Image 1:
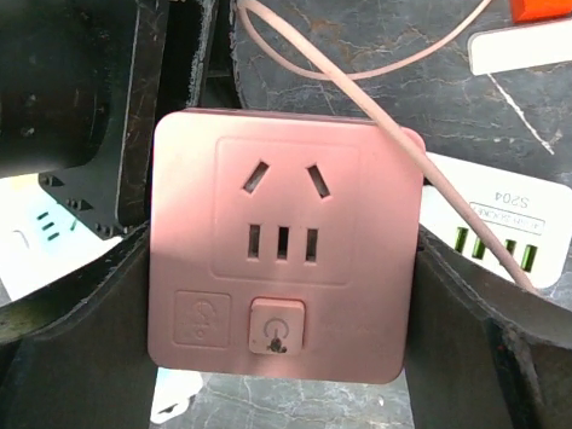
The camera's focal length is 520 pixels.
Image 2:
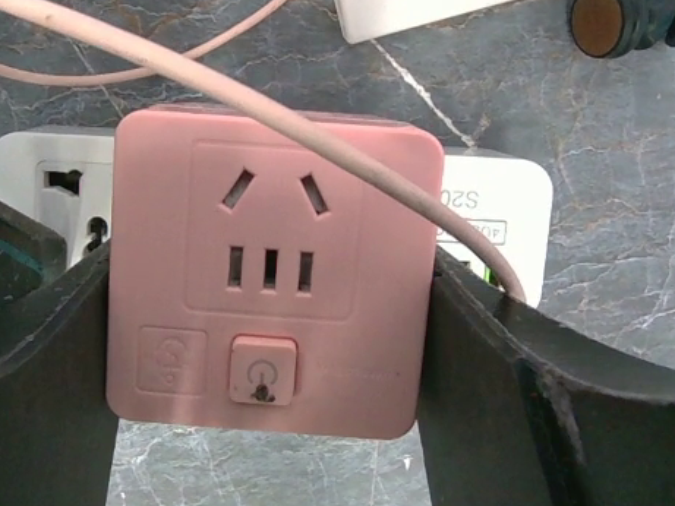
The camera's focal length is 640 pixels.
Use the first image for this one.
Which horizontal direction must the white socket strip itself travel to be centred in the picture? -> Left
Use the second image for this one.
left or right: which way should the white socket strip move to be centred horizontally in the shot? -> Right
